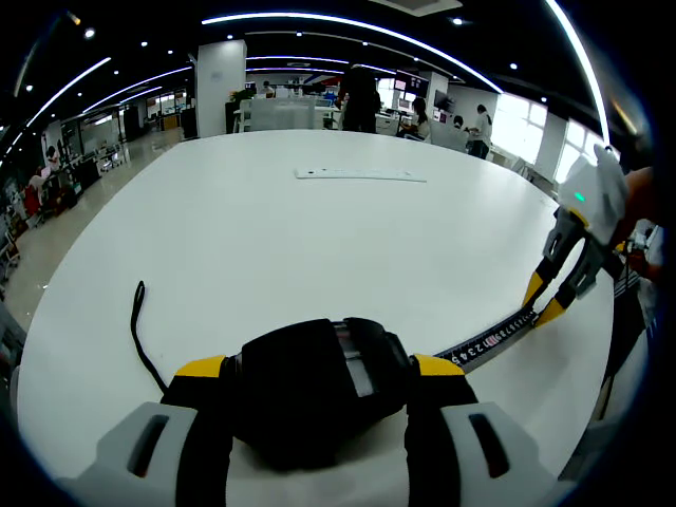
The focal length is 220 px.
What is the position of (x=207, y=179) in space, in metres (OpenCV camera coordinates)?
(-0.241, -0.157, 0.380)

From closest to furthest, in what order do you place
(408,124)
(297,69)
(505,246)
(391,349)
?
(391,349) < (505,246) < (408,124) < (297,69)

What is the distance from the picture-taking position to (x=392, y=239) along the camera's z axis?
26.9 centimetres

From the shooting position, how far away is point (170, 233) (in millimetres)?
239

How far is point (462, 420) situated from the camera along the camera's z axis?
0.046 metres

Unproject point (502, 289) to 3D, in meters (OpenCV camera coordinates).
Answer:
(0.219, 0.041, 0.216)

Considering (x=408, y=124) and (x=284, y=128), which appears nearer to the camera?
(x=284, y=128)

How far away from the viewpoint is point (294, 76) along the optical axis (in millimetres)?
4763

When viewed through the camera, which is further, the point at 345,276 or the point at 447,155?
the point at 447,155

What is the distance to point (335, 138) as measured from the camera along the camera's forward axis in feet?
2.401

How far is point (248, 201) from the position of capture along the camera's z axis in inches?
12.31

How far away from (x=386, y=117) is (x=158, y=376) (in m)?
3.759

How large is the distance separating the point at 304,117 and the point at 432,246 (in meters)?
1.461

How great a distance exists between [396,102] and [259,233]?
4.080m

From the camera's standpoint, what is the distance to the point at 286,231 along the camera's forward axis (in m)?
0.260

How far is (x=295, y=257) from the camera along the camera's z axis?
228 mm

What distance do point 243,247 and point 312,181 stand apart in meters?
0.210

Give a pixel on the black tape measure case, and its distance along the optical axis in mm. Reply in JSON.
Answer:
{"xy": [316, 386], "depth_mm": 60}
